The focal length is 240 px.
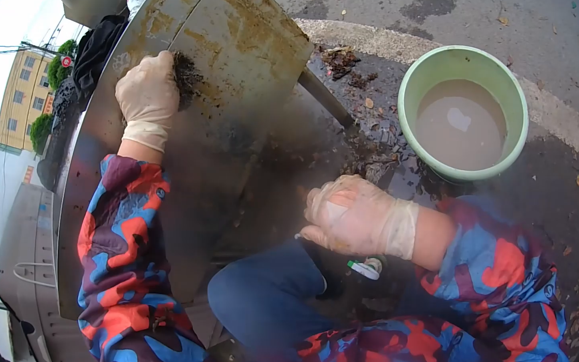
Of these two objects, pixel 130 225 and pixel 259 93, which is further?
pixel 259 93

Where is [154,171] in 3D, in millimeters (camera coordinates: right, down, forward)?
(-163, -10, 264)

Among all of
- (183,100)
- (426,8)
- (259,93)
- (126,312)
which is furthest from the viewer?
(426,8)

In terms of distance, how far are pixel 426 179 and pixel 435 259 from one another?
59.0 centimetres

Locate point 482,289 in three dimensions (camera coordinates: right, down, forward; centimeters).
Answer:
(19.7, 11.2, 17.1)

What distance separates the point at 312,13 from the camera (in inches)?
43.82

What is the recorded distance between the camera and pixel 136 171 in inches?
9.48

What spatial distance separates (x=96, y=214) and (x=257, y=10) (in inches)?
16.97

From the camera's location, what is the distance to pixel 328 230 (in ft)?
0.82

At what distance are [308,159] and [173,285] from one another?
683 mm

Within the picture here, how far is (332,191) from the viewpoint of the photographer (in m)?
0.27

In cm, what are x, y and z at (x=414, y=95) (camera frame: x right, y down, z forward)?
(31.3, -20.9, 52.2)

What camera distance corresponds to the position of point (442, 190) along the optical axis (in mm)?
670

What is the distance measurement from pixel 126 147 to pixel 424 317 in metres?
0.46

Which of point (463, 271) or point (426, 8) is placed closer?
point (463, 271)

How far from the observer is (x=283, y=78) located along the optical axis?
1.671 feet

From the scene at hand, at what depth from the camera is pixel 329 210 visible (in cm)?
24.8

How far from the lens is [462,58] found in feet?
1.44

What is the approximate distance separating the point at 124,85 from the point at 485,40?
112.0 cm

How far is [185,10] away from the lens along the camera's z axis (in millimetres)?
289

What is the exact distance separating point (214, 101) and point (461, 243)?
426 mm

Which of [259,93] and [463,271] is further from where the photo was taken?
[259,93]

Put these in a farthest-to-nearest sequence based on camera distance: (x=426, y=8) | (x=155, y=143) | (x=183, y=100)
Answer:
(x=426, y=8) → (x=183, y=100) → (x=155, y=143)
